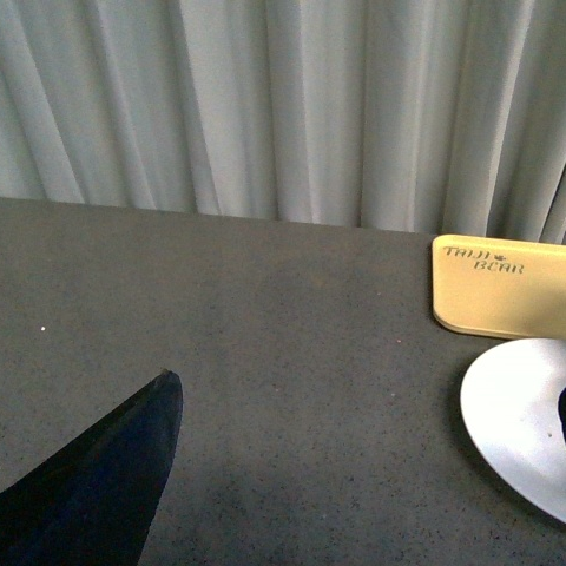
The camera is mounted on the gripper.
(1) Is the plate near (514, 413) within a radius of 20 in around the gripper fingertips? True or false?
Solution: True.
